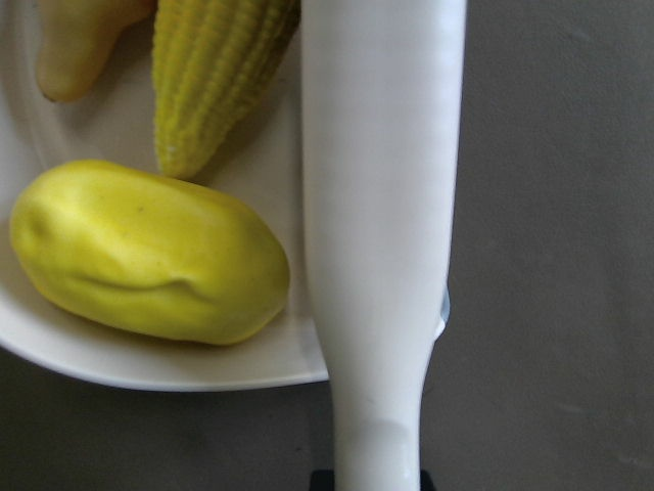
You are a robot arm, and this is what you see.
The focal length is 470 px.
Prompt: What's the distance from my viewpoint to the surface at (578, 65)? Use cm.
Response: 18

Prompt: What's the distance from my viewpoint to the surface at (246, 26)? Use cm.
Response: 14

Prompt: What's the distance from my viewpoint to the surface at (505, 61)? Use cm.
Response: 18

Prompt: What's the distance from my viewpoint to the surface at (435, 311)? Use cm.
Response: 12

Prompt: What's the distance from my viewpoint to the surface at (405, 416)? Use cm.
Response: 12

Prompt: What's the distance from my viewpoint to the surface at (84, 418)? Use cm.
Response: 24

